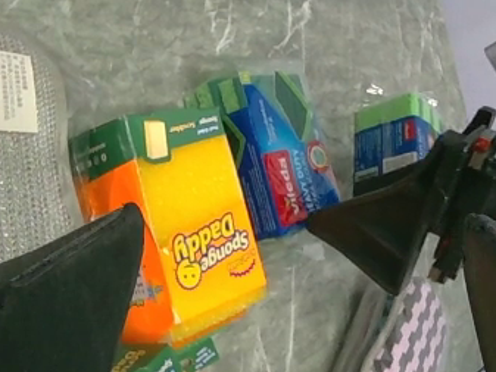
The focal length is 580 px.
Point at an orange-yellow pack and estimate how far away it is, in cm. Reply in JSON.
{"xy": [164, 161], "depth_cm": 31.5}
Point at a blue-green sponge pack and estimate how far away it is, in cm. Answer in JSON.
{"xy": [287, 181], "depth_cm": 39.7}
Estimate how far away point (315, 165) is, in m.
0.426
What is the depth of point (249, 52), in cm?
50.1
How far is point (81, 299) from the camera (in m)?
0.113
